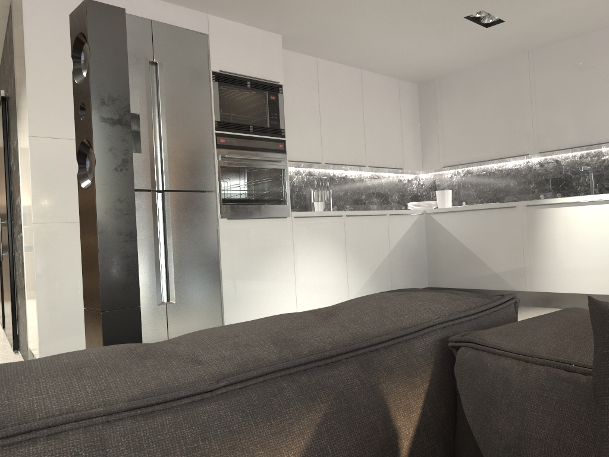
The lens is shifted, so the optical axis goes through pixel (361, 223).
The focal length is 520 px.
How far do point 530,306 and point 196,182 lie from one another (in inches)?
126

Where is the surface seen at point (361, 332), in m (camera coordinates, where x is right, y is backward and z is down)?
(0.00, -0.68, 0.14)

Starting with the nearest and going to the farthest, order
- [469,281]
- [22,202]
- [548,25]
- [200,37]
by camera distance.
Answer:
[22,202] < [200,37] < [548,25] < [469,281]

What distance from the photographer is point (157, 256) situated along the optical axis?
11.7ft

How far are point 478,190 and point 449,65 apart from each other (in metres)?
1.43

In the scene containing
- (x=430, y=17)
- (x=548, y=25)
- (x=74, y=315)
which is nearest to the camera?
(x=74, y=315)

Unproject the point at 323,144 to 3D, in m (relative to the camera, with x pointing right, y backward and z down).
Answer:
(-0.37, -5.05, -0.76)

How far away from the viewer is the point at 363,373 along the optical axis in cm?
62

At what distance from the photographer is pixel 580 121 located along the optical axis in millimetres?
4877

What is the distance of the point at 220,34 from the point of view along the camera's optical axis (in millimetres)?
4005

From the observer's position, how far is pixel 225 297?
392 cm

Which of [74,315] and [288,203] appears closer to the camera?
[74,315]

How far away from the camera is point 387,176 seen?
621cm

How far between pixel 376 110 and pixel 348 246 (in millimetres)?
1636

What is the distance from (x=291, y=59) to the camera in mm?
4819

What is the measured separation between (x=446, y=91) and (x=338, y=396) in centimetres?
566

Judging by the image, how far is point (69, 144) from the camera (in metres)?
3.20

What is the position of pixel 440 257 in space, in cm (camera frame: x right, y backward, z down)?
(84, -560, 37)

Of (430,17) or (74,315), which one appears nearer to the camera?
(74,315)

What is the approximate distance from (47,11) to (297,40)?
6.46 ft

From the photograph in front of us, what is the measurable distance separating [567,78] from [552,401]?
4994 millimetres

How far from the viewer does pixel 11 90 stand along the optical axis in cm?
380

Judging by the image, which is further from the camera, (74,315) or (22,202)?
(22,202)
